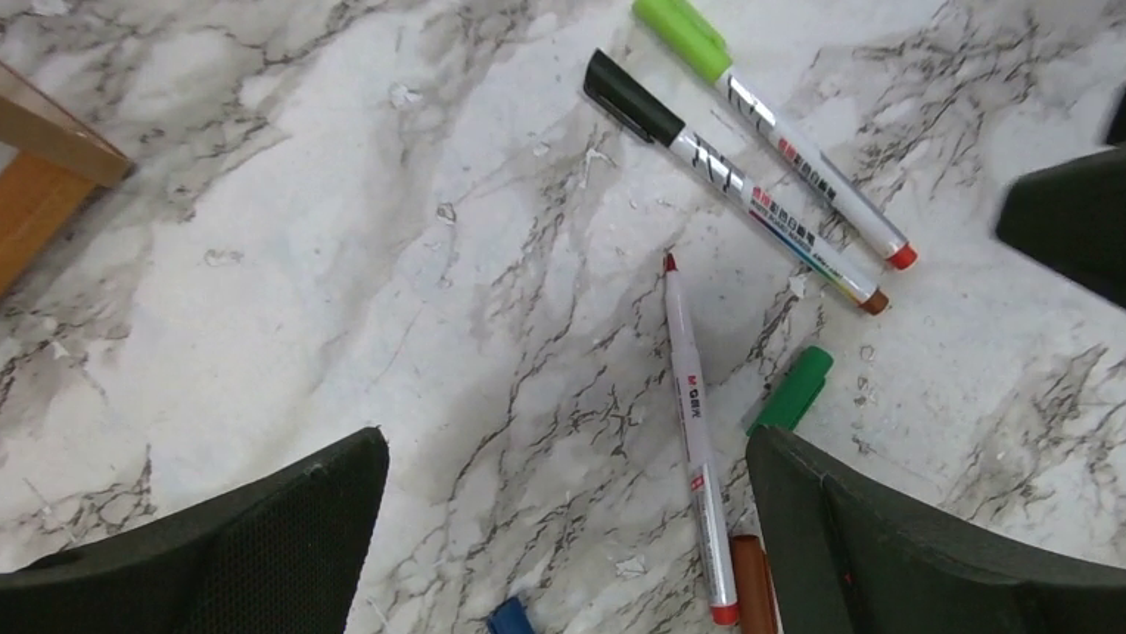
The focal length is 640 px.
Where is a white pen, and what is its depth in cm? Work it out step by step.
Location: (687, 367)
Edges: (667, 255), (727, 624)
Apparent span = sqrt((727 - 667)**2 + (624 - 255)**2) = 374 px
Actual span ~ 13.5 cm
Depth = focal length * actual span / apparent span = 640 * 13.5 / 374 = 23.1 cm
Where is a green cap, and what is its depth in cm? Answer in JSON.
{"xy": [683, 40], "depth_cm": 23.2}
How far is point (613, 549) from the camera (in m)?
0.23
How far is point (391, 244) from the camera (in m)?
0.23
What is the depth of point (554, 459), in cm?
23.3
